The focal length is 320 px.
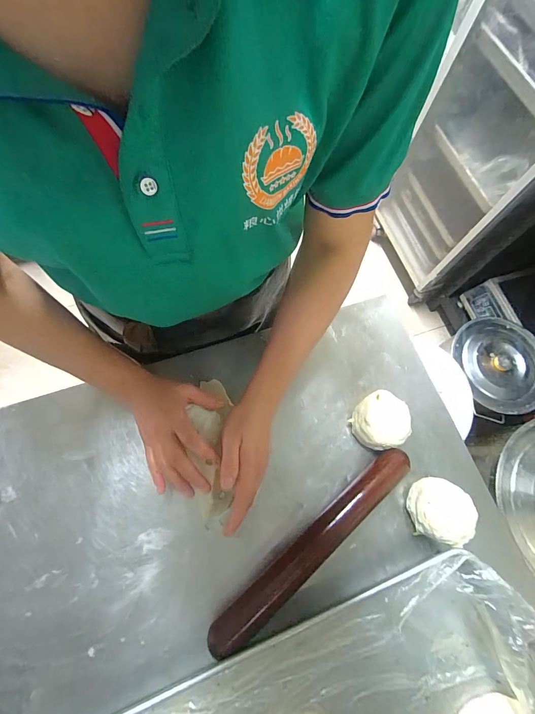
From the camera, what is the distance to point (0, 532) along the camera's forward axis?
407mm

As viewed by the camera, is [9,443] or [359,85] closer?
[359,85]

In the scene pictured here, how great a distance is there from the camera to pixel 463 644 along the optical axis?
1.259ft

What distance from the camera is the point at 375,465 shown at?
1.419ft

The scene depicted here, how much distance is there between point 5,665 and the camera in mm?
372

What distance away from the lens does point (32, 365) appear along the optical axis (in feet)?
4.684

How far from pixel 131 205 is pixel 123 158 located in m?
0.027

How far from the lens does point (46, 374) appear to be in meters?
1.446

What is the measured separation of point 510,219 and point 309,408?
115.5 cm

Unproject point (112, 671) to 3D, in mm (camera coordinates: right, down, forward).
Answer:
(-179, 364, 373)

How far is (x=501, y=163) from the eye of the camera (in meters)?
0.947

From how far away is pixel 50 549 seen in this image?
0.405 meters

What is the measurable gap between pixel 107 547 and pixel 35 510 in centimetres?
10.7

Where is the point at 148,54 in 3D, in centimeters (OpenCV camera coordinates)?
(-5.1, -13.1, 13.9)

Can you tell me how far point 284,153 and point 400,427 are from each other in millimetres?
369

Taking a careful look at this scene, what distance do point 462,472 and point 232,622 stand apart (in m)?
0.345

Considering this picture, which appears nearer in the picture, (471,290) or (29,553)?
(29,553)

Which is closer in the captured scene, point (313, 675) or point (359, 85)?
point (359, 85)

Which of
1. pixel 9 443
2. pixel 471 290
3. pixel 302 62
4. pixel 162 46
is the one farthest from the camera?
pixel 471 290

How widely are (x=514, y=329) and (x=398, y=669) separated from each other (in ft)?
3.514

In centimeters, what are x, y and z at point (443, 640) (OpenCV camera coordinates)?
(20.9, 33.6, 38.2)

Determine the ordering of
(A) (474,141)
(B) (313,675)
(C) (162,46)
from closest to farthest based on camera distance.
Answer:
(C) (162,46)
(B) (313,675)
(A) (474,141)

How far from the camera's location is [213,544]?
412 mm
